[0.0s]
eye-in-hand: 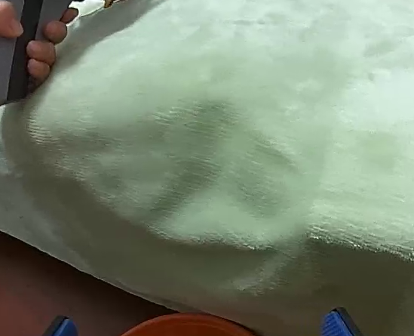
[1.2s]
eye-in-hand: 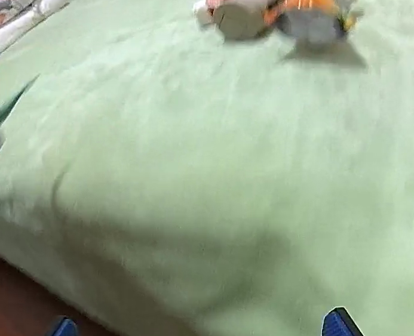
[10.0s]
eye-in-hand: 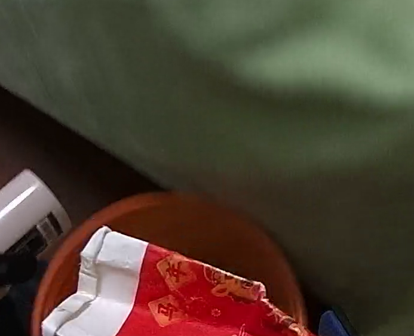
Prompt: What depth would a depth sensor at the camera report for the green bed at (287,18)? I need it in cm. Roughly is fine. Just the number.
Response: 14

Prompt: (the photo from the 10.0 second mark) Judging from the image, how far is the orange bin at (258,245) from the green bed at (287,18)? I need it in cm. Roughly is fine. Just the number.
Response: 19

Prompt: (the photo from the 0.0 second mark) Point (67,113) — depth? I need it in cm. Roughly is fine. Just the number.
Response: 23

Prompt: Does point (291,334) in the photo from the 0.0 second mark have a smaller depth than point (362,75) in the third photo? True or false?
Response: false

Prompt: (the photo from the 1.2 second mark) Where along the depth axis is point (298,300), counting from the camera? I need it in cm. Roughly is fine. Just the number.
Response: 18

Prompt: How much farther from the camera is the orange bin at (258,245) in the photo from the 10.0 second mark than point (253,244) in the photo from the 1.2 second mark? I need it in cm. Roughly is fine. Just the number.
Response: 9

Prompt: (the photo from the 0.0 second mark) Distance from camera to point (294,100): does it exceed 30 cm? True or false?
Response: false

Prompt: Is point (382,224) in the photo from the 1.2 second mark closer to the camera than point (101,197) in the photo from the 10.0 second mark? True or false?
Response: true

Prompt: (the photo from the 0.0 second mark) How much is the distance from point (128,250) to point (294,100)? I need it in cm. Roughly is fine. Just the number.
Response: 18

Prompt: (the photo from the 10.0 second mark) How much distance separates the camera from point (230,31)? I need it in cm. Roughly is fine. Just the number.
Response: 16

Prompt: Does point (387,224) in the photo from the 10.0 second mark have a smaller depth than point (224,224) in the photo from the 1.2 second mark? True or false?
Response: true

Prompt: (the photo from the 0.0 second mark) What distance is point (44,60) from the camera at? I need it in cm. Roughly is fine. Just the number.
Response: 25

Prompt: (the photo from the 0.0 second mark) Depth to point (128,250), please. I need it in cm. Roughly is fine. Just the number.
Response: 28

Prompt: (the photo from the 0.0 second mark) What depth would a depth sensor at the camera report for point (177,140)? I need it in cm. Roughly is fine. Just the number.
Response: 19

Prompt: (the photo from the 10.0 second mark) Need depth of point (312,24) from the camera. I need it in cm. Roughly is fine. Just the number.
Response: 13

